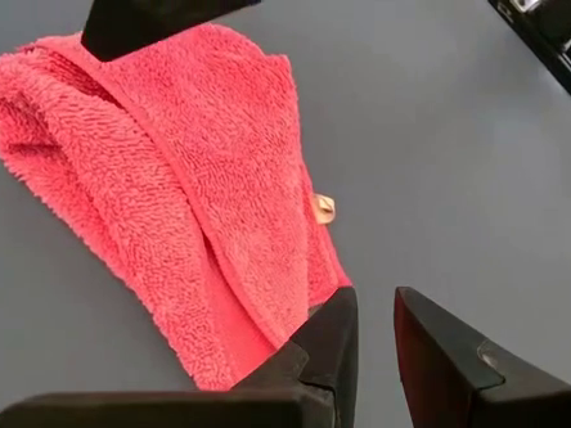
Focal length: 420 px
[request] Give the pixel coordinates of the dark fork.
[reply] No dark fork visible
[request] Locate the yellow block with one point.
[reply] Can't see any yellow block
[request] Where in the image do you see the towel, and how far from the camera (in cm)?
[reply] [166, 193], 21.2 cm
